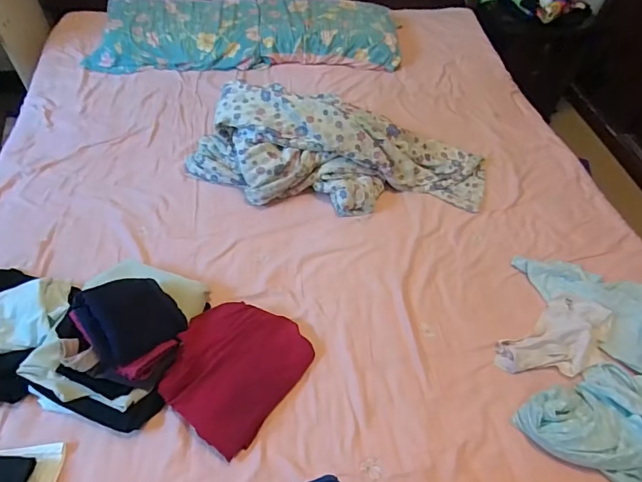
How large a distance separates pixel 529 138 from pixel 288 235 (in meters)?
0.858

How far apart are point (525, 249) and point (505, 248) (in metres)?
0.047

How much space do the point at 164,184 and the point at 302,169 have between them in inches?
15.93

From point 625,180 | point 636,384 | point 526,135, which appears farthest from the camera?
point 625,180

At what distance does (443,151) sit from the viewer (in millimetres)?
1247

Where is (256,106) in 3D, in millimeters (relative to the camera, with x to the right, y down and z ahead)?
(-172, -362, 1111)

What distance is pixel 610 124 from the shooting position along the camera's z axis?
6.594 ft

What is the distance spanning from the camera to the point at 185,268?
1012 millimetres

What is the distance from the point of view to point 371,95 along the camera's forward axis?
1.449 m

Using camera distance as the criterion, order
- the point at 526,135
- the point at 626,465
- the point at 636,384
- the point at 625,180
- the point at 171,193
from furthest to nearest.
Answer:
the point at 625,180 > the point at 526,135 > the point at 171,193 > the point at 636,384 > the point at 626,465

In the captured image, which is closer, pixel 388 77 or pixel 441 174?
pixel 441 174

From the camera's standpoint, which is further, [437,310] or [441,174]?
[441,174]

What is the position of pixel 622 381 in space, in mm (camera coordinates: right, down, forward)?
(610, 285, 837)

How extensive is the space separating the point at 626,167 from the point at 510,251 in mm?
1397

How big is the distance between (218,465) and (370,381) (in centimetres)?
32.9

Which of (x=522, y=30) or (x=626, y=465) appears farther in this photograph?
(x=522, y=30)

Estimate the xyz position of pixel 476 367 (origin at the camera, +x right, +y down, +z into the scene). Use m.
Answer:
(0.330, 0.269, 0.876)

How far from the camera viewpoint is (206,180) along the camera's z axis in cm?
118.8

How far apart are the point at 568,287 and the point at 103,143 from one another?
135.0cm

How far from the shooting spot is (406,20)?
171.1 centimetres

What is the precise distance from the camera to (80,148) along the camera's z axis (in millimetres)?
1233

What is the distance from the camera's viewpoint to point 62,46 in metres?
1.540

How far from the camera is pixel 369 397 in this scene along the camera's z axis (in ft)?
2.730
